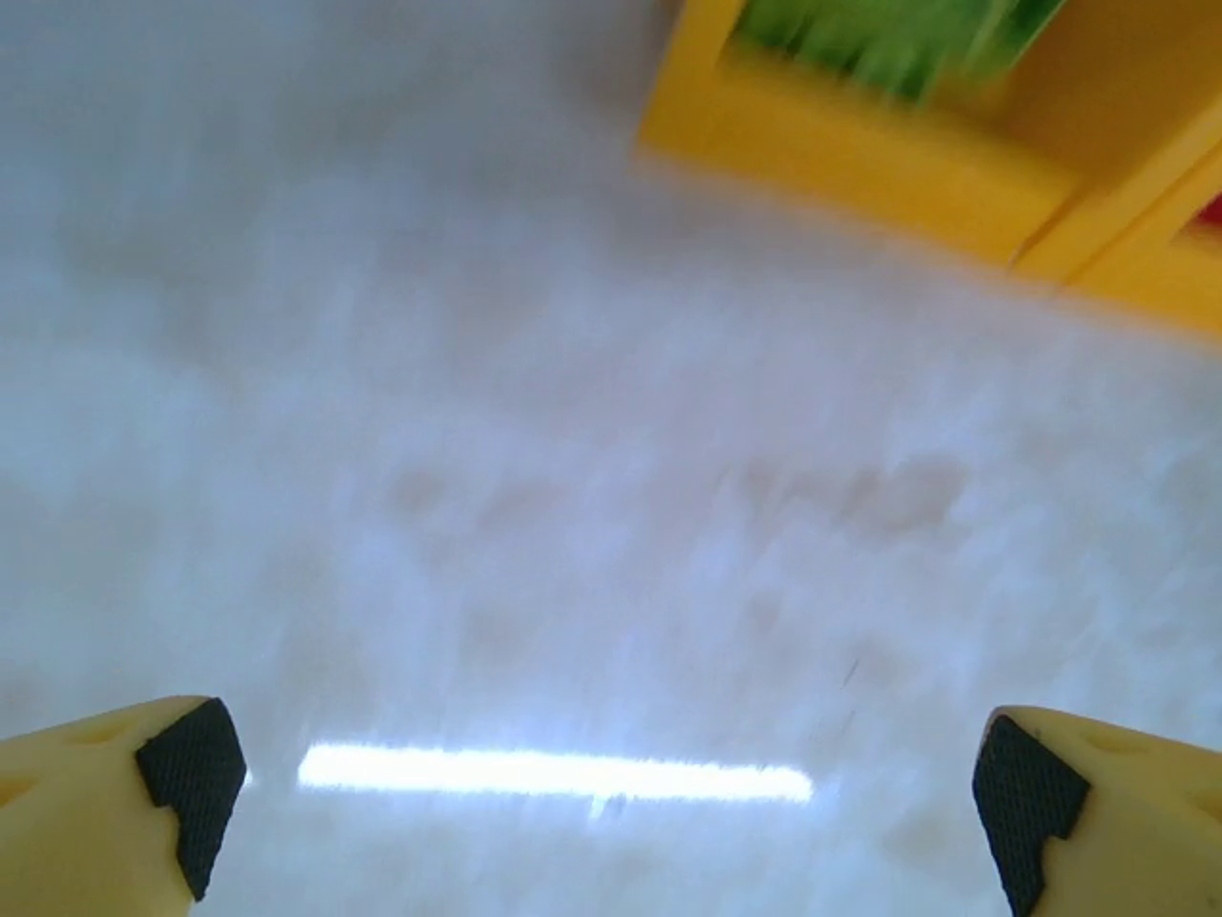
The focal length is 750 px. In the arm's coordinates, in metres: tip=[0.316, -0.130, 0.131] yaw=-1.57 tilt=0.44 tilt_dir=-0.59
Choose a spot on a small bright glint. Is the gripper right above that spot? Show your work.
Small bright glint: pixel (333, 765)
Going straight down, the gripper lands at: (495, 551)
Gap right in the picture ≈ -0.045 m
Gap up in the picture ≈ -0.058 m
Picture right, in the arm's axes = (cos(yaw), sin(yaw)) = (cos(-1.57), sin(-1.57)) = (0.001, -1.000)
Picture up, in the arm's axes = (-sin(yaw), cos(yaw)) = (1.000, 0.001)
Move = gap right × picture right + gap up × picture up = -0.045 × (0.001, -1.000) + (-0.058) × (1.000, 0.001) = (-0.058, 0.045) m
New position = tip + move = (0.316, -0.130) + (-0.058, 0.045) = (0.258, -0.085) m
Distance to move = √((-0.058)² + 0.045²) = 0.073 m
Lined up (within 0.02 m)? 0.073 ≥ 0.02, so no
